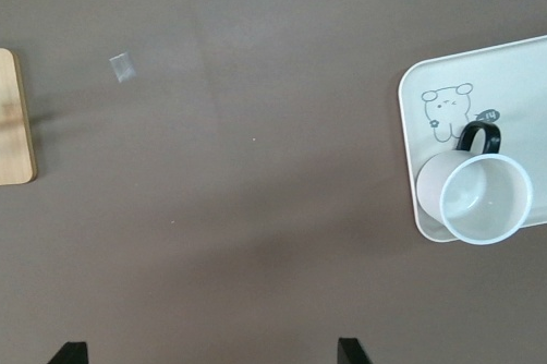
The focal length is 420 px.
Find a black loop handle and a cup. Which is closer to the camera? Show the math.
Black loop handle: at (491, 146), depth ≈ 42.9 cm
Cup: at (479, 195), depth ≈ 51.4 cm
Compare the depths: 42.9 < 51.4
Closer to the camera: black loop handle
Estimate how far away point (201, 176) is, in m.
0.516
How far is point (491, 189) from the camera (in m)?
0.505
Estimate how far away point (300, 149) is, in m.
0.508
